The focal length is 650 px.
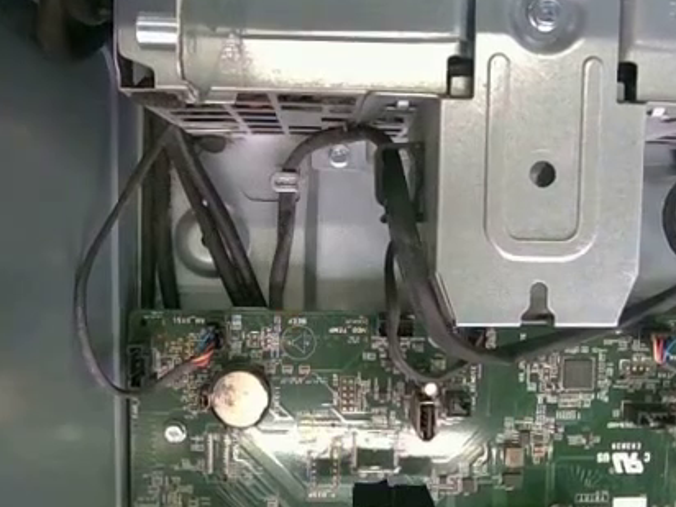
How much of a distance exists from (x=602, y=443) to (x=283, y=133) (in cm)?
16.5

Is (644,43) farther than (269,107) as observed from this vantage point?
No

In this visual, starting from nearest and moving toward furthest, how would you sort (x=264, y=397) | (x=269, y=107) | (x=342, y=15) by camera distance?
(x=342, y=15), (x=269, y=107), (x=264, y=397)

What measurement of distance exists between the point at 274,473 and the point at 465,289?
0.409 feet

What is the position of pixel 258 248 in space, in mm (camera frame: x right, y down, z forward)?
(-30, -2, 248)

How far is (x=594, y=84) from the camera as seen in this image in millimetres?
148

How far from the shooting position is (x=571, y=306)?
0.497 feet

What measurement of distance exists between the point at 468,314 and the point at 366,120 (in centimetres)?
6.9

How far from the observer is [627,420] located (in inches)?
9.40

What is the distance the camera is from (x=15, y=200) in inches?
5.88

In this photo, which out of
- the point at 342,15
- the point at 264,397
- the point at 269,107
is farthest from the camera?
the point at 264,397

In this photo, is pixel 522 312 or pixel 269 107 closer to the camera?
pixel 522 312

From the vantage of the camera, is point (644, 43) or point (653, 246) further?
point (653, 246)

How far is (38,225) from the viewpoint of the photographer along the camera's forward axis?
0.531 ft

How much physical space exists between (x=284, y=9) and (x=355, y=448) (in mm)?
157

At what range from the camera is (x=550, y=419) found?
238 millimetres

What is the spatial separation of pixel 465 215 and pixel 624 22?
59mm

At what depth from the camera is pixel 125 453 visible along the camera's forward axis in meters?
0.236

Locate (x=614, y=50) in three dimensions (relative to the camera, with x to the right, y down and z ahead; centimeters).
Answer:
(6.4, -4.7, 14.8)

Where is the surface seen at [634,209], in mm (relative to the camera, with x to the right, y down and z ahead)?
(70, -10, 151)

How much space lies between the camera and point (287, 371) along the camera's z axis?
235 mm

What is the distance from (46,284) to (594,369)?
0.187 m

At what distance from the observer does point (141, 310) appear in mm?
233
